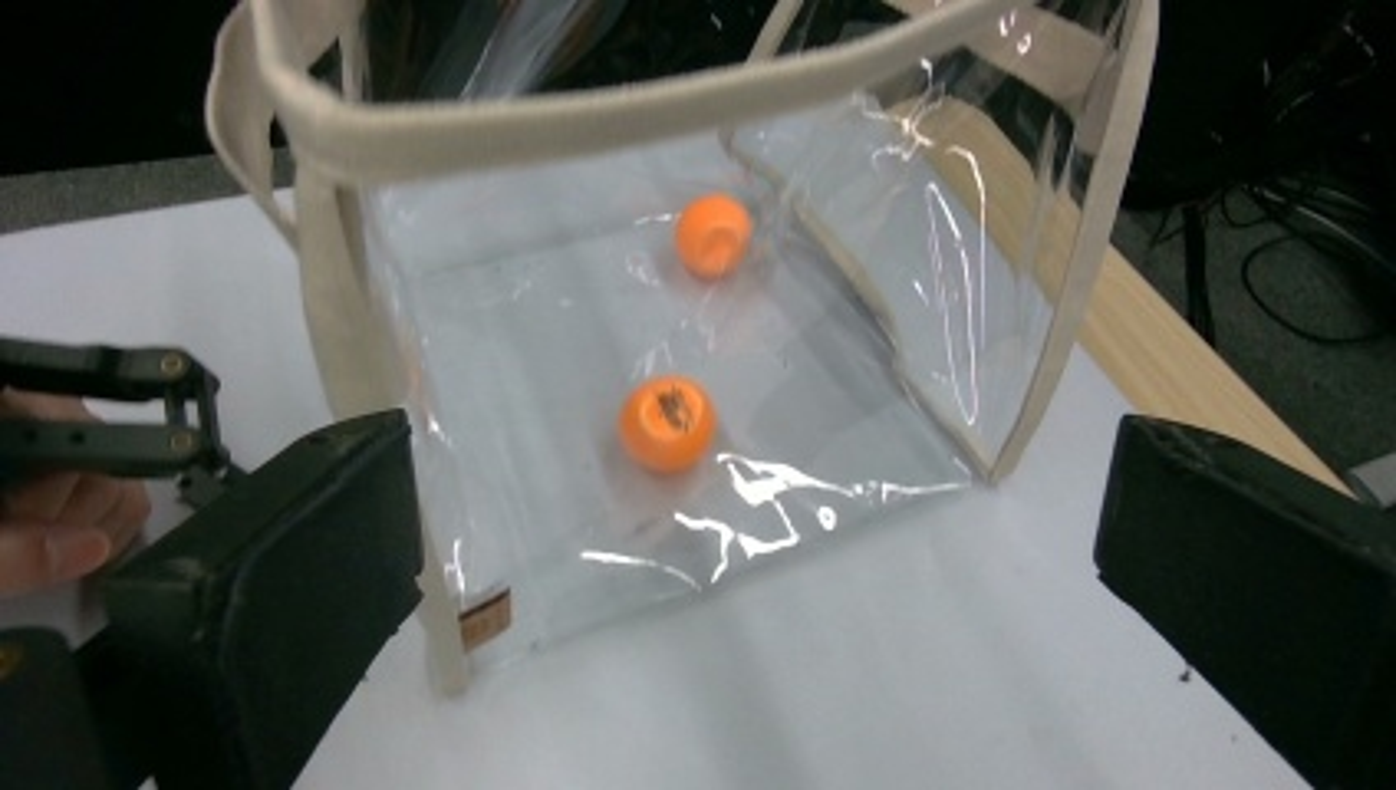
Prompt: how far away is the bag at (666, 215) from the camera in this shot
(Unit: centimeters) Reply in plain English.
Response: The camera sees the bag at (666, 215) at a depth of 40.0 cm.

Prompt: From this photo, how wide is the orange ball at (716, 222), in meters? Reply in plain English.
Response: Width-wise, the orange ball at (716, 222) comes in at 0.041 m.

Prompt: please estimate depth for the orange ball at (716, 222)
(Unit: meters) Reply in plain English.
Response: The depth of the orange ball at (716, 222) is 0.357 m.

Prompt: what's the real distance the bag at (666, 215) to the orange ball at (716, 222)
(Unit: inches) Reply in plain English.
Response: distance from the bag at (666, 215) to the orange ball at (716, 222) is roughly 2.0 in

